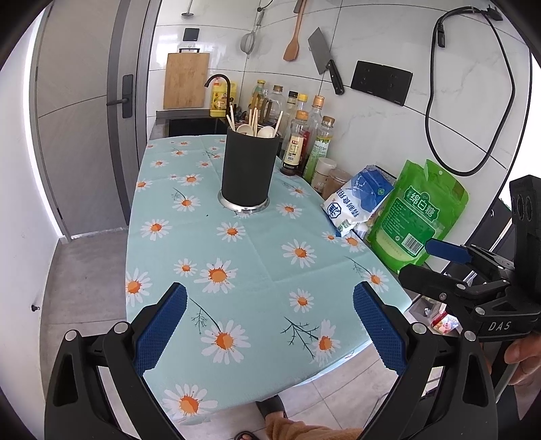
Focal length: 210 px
direct distance point <218, 288>–the daisy tablecloth seen at <250, 257>: 0.082 meters.
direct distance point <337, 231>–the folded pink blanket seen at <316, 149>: Not visible.
green sugar bag in frame: True.
black cylindrical utensil holder in frame: True.
blue-white salt bag pixel: <355, 203>
point <371, 141> depth value: 0.449 meters.
depth of point <376, 213>: 0.427 meters.
